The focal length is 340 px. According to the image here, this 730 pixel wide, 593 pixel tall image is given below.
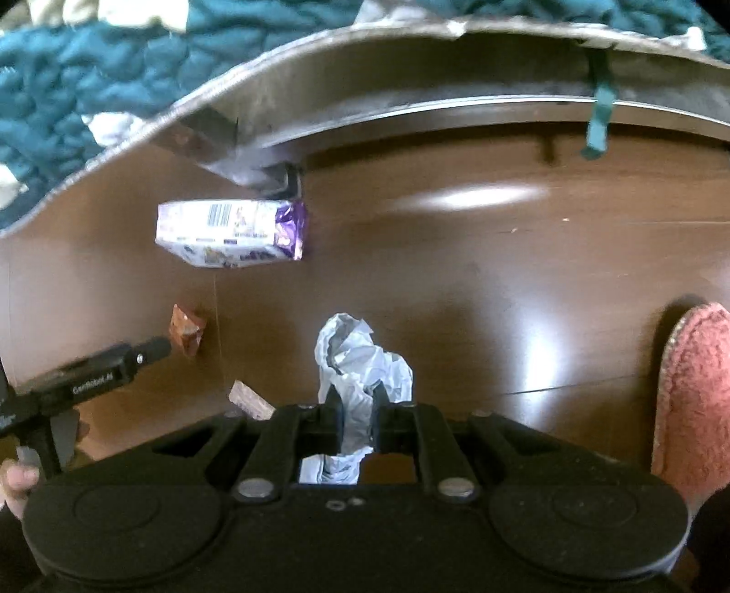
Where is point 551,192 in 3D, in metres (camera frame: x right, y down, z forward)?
(0.173, -0.107, 0.263)

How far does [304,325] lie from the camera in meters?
0.332

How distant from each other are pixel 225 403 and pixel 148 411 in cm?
16.4

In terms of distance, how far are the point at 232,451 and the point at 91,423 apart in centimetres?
68.1

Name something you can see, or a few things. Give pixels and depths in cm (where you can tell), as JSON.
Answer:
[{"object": "pink fuzzy slipper", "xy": [694, 397]}, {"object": "crumpled white tissue paper", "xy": [361, 361], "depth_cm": 12.4}, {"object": "teal knitted blanket", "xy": [91, 78]}, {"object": "small pale scrap", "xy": [249, 402], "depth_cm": 35.4}]

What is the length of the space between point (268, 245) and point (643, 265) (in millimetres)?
358

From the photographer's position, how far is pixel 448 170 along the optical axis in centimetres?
29.2

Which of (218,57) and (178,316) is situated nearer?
(218,57)

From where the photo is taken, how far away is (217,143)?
209 mm

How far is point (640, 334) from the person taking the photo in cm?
23.6

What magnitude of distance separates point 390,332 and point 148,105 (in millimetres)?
260

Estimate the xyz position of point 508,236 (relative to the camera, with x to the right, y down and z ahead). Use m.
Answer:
(0.129, -0.065, 0.276)

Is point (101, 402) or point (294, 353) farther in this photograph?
point (101, 402)

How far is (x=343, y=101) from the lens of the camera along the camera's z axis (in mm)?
193

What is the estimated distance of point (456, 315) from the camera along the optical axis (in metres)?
0.290

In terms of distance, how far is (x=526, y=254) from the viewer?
0.271 m

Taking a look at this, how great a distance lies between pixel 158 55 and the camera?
0.085 meters

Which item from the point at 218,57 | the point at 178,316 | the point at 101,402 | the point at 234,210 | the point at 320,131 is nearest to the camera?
the point at 218,57
